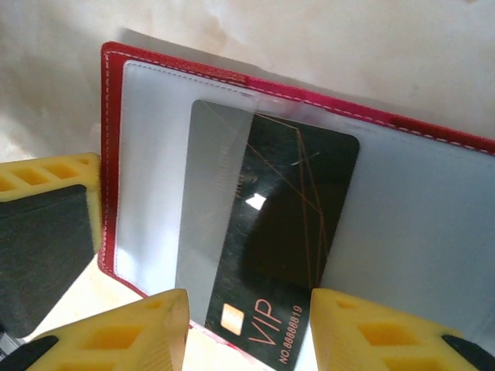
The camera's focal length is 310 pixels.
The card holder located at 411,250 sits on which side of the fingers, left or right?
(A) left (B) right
B
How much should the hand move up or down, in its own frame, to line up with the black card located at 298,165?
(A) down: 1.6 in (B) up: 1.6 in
B
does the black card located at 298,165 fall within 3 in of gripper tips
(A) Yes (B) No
A
